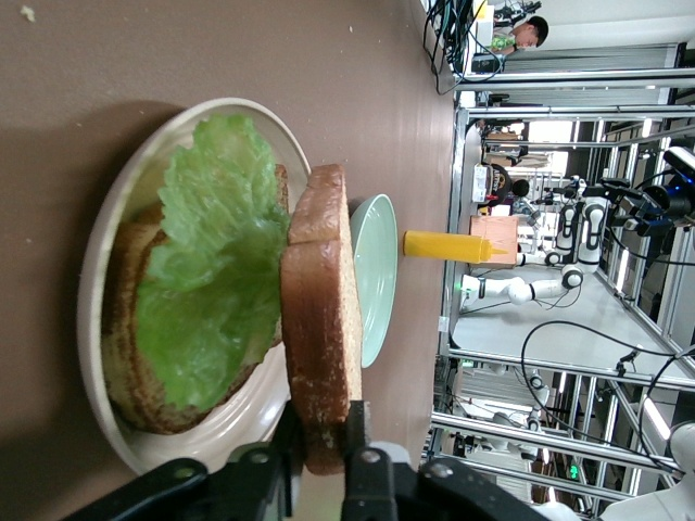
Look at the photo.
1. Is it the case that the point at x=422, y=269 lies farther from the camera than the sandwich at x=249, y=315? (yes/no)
yes
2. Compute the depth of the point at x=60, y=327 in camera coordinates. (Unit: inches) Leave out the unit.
6.2
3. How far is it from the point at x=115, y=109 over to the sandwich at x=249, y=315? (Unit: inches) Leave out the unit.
4.0
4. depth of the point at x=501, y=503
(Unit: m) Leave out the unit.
0.096
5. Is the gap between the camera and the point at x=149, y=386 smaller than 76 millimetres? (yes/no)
no
